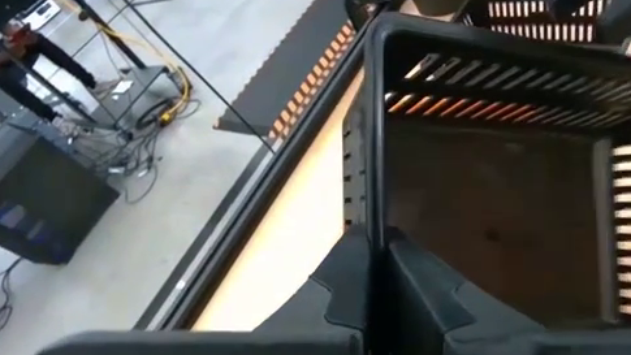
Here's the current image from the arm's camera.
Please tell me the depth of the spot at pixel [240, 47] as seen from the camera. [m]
In camera coordinates, the spot at pixel [240, 47] has a depth of 2.68 m.
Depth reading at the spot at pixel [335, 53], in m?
From where the picture was taken, the spot at pixel [335, 53] is about 2.10 m away.
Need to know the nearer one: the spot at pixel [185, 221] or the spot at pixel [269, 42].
In the comparison between the spot at pixel [185, 221] and the spot at pixel [269, 42], the closer to the camera is the spot at pixel [185, 221].
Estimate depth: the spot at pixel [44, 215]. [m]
The distance from the camera to the spot at pixel [44, 215] is 2.11 m.
